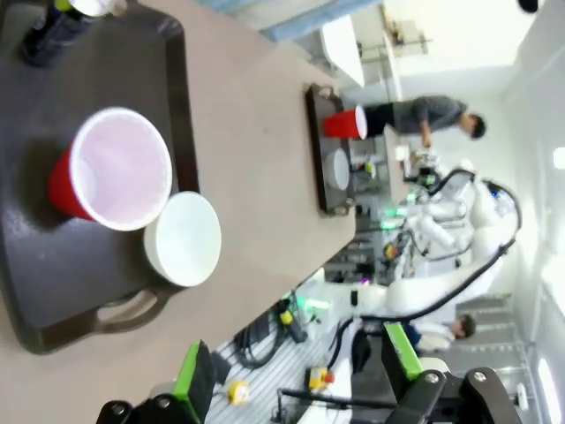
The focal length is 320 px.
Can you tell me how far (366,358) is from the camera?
255.4 cm

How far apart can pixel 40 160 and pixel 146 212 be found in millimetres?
132

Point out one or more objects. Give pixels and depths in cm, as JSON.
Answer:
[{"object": "dark can", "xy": [55, 26], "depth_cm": 18.8}, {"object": "red cup", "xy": [110, 170], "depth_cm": 29.2}, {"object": "white bowl", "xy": [183, 238], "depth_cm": 36.5}]

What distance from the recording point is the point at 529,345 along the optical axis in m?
3.028

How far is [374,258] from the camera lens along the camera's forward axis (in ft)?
8.527

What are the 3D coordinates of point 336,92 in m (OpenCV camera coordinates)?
(0.195, -0.446, 1.079)

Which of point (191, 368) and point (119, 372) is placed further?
point (119, 372)

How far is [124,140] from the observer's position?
0.263 metres

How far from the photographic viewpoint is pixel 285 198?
0.708m

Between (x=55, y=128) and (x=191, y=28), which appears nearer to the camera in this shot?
(x=55, y=128)

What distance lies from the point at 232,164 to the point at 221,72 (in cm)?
16.7

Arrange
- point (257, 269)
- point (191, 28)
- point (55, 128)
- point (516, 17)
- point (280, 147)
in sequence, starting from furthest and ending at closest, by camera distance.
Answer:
1. point (516, 17)
2. point (280, 147)
3. point (257, 269)
4. point (191, 28)
5. point (55, 128)

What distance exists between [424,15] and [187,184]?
12.263ft

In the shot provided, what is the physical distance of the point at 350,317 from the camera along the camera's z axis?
1.038 metres

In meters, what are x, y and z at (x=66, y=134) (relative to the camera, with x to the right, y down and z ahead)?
(-0.225, -0.086, 0.274)

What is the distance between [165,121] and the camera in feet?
1.327

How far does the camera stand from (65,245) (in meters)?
0.273

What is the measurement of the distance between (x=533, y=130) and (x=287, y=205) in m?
4.113
